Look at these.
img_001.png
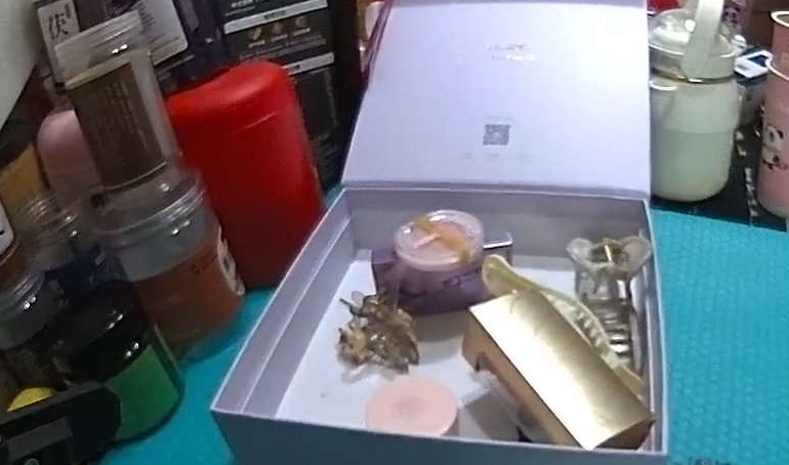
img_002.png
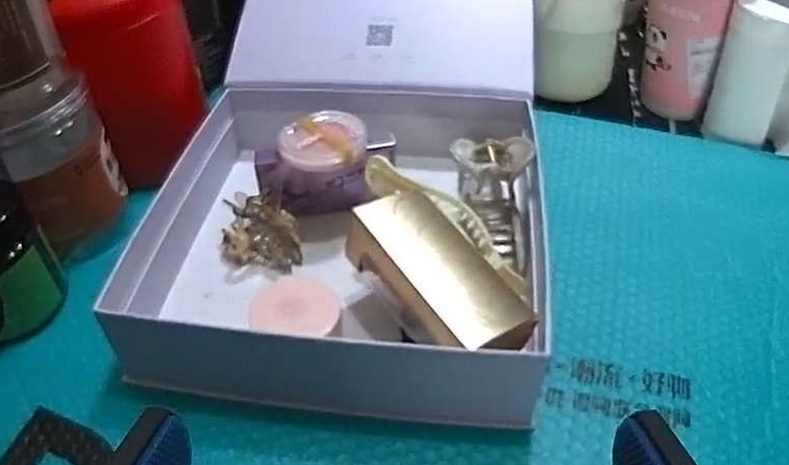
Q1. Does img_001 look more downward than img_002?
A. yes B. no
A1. B

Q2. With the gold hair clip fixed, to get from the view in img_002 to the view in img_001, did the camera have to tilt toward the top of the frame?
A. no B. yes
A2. B

